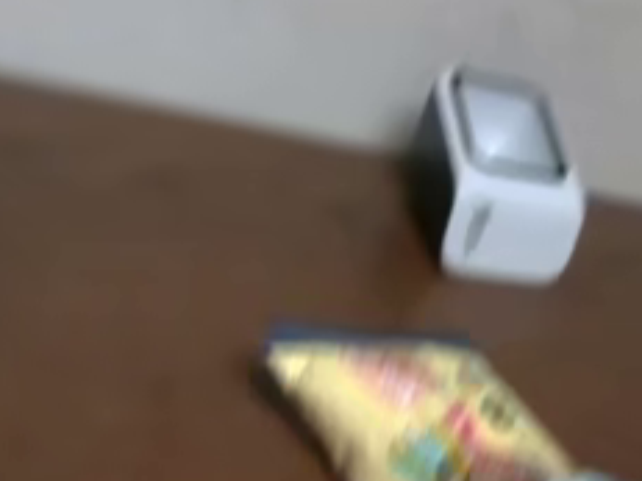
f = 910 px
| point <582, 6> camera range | 61.7 cm |
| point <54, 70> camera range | 59.4 cm |
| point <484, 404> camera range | 39.4 cm |
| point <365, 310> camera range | 48.0 cm |
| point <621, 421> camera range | 45.8 cm |
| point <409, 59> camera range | 62.0 cm |
